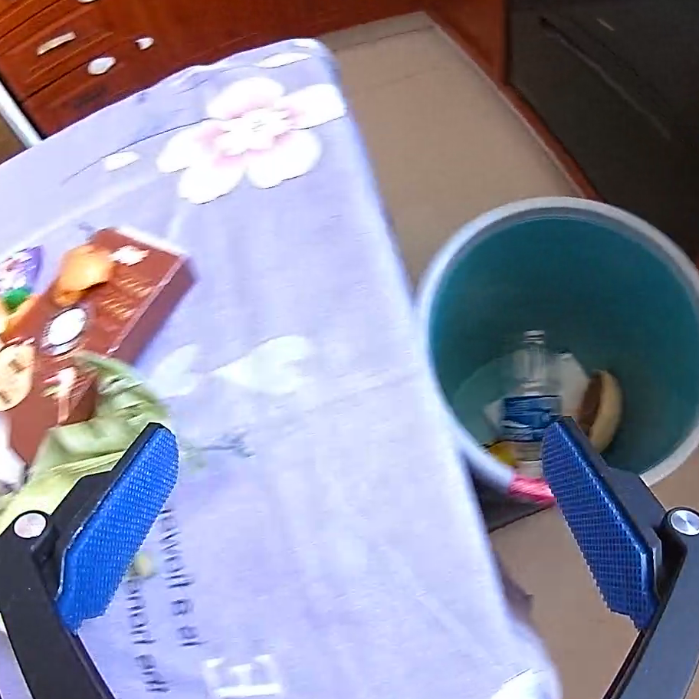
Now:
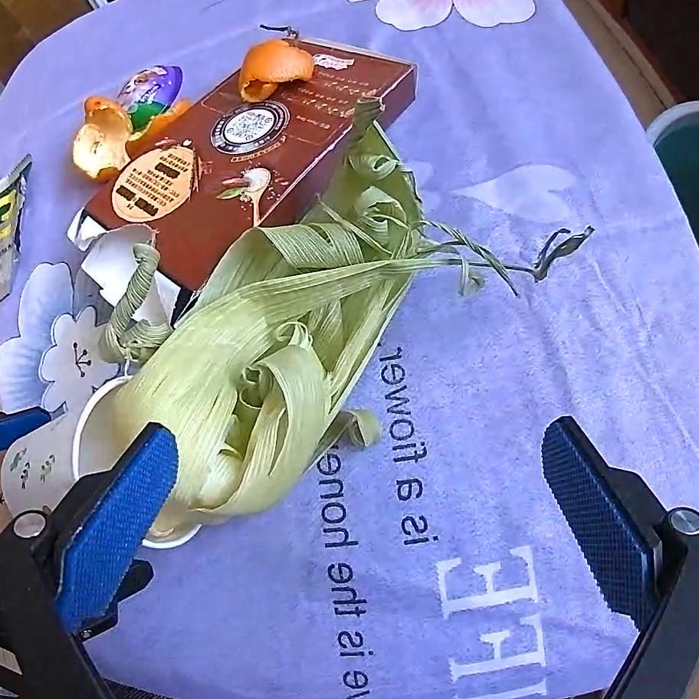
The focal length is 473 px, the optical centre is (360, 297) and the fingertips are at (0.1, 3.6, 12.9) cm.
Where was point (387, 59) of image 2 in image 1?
[168, 250]
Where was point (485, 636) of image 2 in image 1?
out of view
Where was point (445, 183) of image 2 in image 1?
[206, 364]
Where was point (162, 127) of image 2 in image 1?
[19, 321]
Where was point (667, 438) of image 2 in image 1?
[384, 580]
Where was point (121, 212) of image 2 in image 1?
out of view
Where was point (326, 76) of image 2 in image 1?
[122, 273]
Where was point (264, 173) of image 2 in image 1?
[71, 373]
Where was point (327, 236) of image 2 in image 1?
[96, 433]
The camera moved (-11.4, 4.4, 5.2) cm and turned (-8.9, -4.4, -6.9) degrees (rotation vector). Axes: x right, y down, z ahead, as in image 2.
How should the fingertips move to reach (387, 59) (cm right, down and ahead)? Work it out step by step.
Same point in image 1: (168, 250)
Lens distortion: too large to triangulate
Estimated depth ≈ 24.6 cm
Right of the camera ≈ 1.6 cm
Down from the camera ≈ -13.6 cm
Offset = (right, down, depth) - fingertips = (1.6, -13.6, 24.6) - (0.1, 3.6, 12.9) = (1.5, -17.2, 11.7) cm
If I closed now, would that point be between the fingertips? no
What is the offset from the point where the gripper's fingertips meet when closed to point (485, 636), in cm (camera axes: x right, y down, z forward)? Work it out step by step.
Same point in image 1: out of view, so can't triangulate
Estimated depth ≈ 14.4 cm
Right of the camera ≈ 4.9 cm
Down from the camera ≈ 13.2 cm
Offset = (right, down, depth) - fingertips = (4.9, 13.2, 14.4) - (0.1, 3.6, 12.9) = (4.8, 9.6, 1.5) cm
If I closed now, would that point be between the fingertips? no
